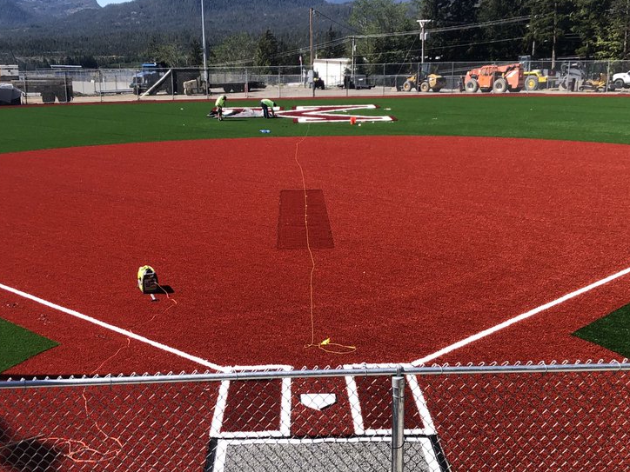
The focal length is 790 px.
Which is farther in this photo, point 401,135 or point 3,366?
point 401,135

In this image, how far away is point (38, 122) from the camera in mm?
44535

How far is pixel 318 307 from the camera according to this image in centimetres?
1157

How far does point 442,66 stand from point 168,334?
69211mm

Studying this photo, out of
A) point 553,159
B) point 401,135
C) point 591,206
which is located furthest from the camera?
point 401,135

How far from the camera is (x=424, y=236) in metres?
15.7

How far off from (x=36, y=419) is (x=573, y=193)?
15624 millimetres

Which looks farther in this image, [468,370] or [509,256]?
[509,256]

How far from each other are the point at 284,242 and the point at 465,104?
41305mm

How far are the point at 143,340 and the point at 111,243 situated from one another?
566cm

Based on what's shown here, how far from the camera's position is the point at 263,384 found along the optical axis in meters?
9.00

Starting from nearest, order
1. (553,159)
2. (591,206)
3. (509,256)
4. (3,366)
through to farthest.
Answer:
(3,366) → (509,256) → (591,206) → (553,159)

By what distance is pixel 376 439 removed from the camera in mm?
7597

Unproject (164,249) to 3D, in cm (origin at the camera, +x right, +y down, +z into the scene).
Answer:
(-286, 27, 1495)

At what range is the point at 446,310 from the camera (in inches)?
446

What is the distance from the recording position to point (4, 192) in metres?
21.6

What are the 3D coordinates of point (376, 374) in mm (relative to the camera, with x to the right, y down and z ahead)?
(329, 746, 4246)

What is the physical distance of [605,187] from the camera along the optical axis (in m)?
21.1

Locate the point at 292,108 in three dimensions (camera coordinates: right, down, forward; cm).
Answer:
(-143, -808, 5058)

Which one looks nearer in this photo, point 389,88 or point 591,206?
point 591,206

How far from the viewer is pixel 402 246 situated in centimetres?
1498

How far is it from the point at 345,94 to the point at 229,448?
202 ft

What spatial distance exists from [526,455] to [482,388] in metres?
1.44
